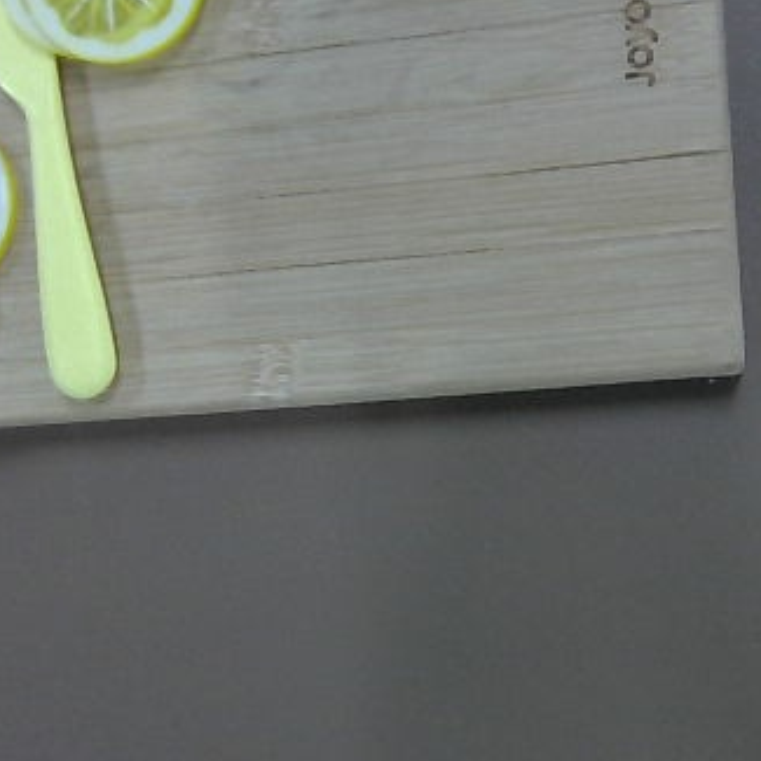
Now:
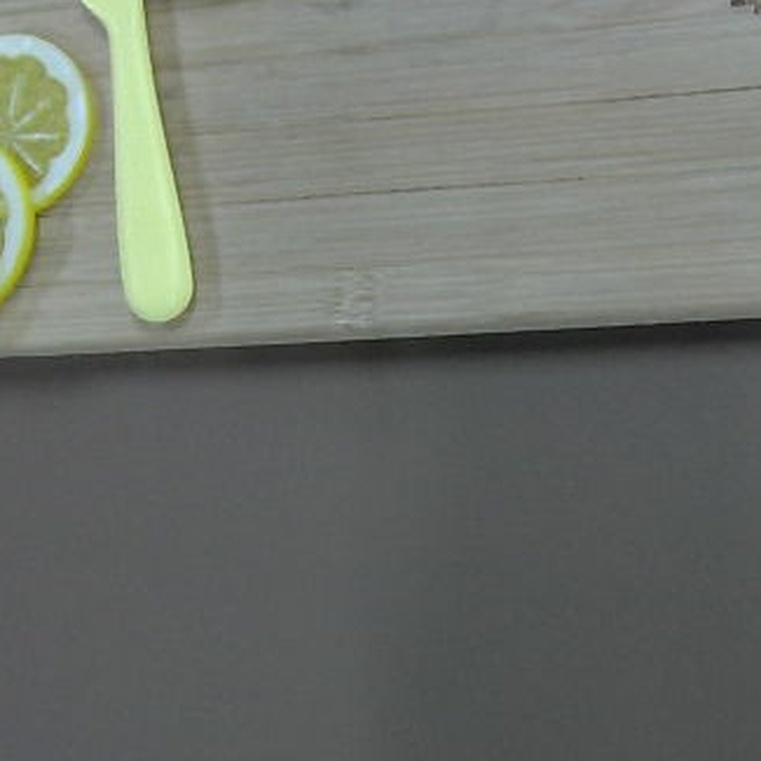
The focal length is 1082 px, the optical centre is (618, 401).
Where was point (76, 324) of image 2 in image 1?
[5, 400]
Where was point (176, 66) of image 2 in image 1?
[94, 146]
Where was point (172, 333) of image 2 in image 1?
[97, 407]
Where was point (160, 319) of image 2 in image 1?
[85, 395]
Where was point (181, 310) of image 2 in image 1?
[105, 385]
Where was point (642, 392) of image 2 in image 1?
[555, 453]
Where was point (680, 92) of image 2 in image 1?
[579, 164]
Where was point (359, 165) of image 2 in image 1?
[272, 240]
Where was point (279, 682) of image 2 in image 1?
[215, 742]
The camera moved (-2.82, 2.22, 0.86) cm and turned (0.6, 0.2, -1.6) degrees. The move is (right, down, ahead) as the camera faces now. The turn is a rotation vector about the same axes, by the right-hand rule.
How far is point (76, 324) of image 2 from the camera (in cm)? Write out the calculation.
Match in image 1: (5, 400)
Lens distortion: small
Corrected for the turn = (5, 400) rotated by (-0.6, -0.2, 1.6) degrees = (0, 394)
Parallax in x = 0 − 76 = -76 px
Pixels from centre = 0 − 618 = -618 px
Depth = (focal length × move right − pixels from centre × move ahead) / parallax = (1082 × (-2.82) − (-618) × 0.86) / (-76) = (-3051.24 − (-531.48)) / (-76) = -2519.76 / (-76) = 33.2 cm
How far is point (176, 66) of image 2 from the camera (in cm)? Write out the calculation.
Match in image 1: (94, 146)
Lens distortion: small
Corrected for the turn = (94, 146) rotated by (-0.6, -0.2, 1.6) degrees = (98, 143)
Parallax in x = 98 − 176 = -78 px
Pixels from centre = 98 − 618 = -520 px
Depth = (focal length × move right − pixels from centre × move ahead) / parallax = (1082 × (-2.82) − (-520) × 0.86) / (-78) = (-3051.24 − (-447.2)) / (-78) = -2604.04 / (-78) = 33.4 cm
